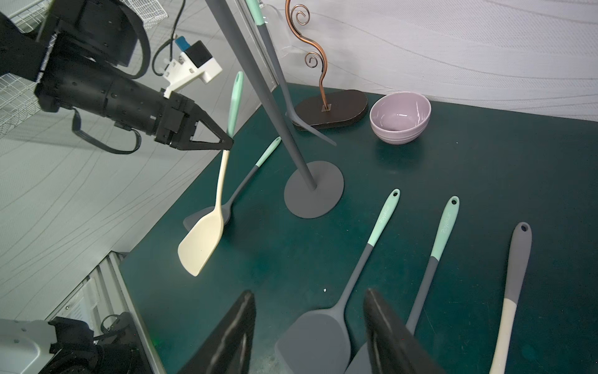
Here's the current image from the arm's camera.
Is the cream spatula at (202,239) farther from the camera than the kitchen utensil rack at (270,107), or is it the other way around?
the cream spatula
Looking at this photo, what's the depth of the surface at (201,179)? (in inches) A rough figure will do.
approx. 25 in
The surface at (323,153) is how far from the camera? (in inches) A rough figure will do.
approx. 21 in
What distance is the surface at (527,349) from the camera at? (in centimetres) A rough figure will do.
approx. 25 cm
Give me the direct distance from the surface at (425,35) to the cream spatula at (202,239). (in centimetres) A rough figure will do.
approx. 59 cm
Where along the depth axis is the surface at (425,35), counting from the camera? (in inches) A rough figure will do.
approx. 18 in
